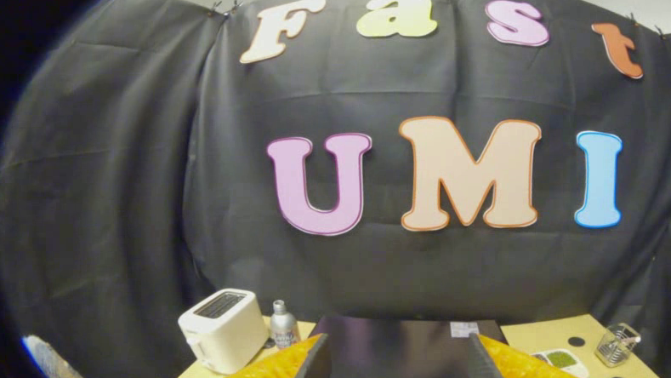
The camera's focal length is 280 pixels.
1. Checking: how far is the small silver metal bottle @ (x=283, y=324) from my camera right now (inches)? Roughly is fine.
Roughly 21 inches from the viewpoint.
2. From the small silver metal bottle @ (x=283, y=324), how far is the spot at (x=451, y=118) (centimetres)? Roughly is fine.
Roughly 67 centimetres.
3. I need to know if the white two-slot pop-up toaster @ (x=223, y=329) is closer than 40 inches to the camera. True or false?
True
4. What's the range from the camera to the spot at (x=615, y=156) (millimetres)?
Somewhere near 481 millimetres.
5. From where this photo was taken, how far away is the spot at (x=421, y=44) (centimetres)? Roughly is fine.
Estimated at 64 centimetres.
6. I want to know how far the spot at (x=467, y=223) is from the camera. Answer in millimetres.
About 630 millimetres from the camera.
